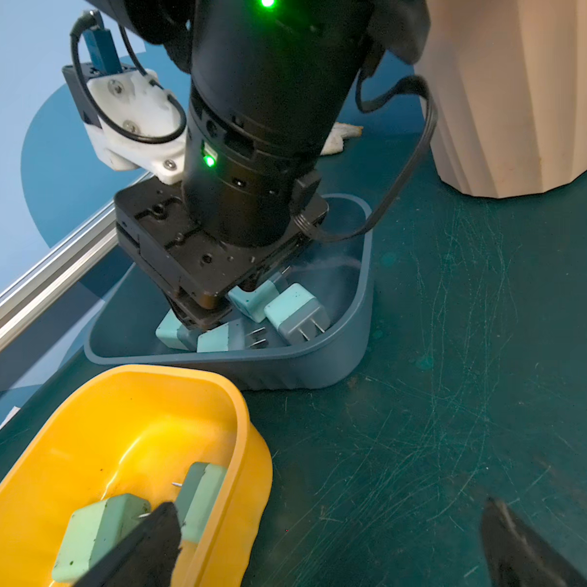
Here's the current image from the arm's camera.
> sideways + vertical offset from gripper axis to the ribbed beige pot near 532,70
Options: 5.3in right, then 4.9in up | 5.3in right, then 4.9in down | 5.3in left, then 4.9in up | 5.3in left, then 4.9in down
5.3in right, then 4.9in up
> How far past the fingertips, in the pointing direction, is the ribbed beige pot near 532,70?
Options: 7.8in | 4.4in
7.8in
> Measured only along the gripper's pointing direction, how far away from the fingertips is the yellow bin near 147,418?
Options: 5.0in | 8.1in
5.0in
> How far do the fingertips need to slide left or right to match up with the yellow bin near 147,418?
Options: 5.4in left | 5.4in right
5.4in left
